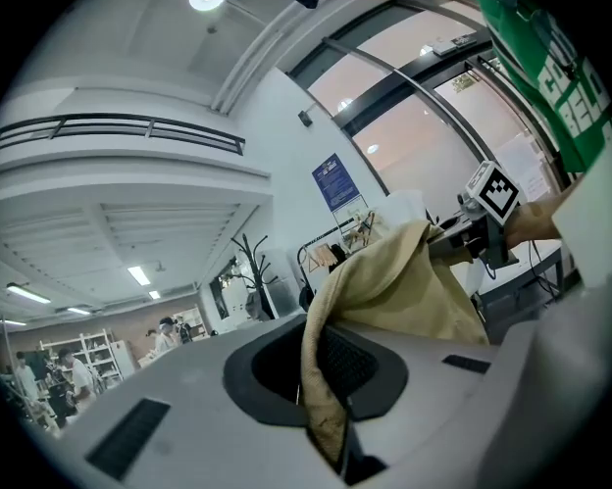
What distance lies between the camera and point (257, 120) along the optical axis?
1.829 m

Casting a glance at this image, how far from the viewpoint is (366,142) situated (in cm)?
133.0

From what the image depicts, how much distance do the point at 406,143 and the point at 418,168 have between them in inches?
11.12

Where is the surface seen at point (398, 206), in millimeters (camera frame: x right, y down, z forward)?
(579, -240, 821)

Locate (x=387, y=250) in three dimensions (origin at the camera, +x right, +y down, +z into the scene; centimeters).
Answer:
(7.0, 0.5, 11.7)

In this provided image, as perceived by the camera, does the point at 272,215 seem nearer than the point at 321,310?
No

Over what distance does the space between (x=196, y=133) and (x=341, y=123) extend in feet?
6.134

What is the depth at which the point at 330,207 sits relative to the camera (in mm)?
1291

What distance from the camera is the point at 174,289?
3.619m

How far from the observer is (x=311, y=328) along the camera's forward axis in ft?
0.304

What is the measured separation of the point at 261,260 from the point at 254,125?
211.0 cm

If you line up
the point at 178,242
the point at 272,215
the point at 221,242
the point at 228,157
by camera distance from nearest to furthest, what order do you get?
the point at 228,157 → the point at 272,215 → the point at 178,242 → the point at 221,242

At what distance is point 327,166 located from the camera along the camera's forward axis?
1249 millimetres

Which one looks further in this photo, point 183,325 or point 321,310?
point 183,325

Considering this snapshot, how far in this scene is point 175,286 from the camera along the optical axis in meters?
3.665

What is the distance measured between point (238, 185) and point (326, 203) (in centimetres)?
95.0

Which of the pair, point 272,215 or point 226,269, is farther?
point 226,269

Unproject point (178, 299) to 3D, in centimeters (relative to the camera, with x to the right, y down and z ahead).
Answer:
(-401.2, 172.9, 364.2)

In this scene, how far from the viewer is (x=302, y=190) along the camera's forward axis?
1.470m

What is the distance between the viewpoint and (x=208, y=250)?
3.037 m

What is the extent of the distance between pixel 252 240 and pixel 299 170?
1257 mm

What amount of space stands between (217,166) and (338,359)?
70.25 inches

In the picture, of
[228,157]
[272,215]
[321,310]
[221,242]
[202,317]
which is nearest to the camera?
[321,310]
